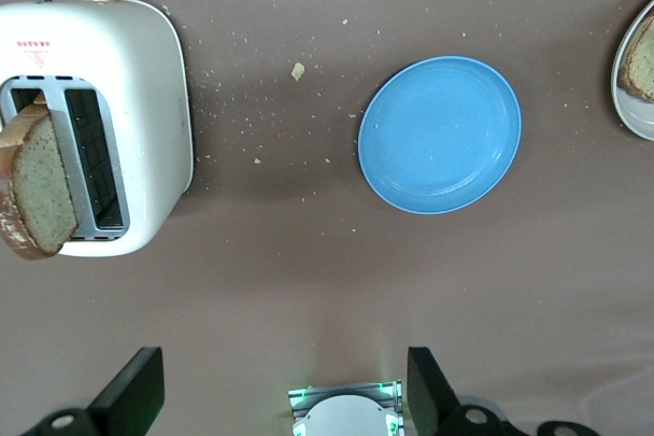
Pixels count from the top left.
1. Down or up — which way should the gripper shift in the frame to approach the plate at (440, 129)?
Up.
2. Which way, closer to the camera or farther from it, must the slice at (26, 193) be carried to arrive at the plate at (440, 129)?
Farther.
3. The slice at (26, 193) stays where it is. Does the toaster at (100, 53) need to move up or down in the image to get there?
Down.
